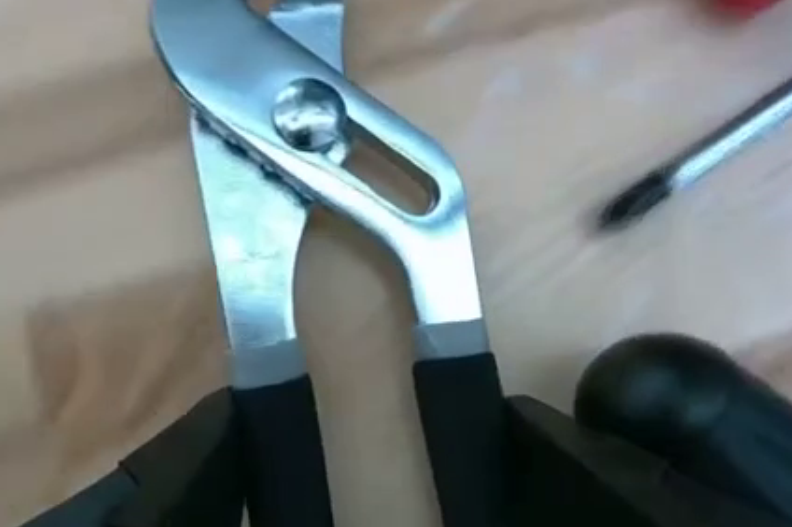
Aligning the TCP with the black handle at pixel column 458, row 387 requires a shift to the right.
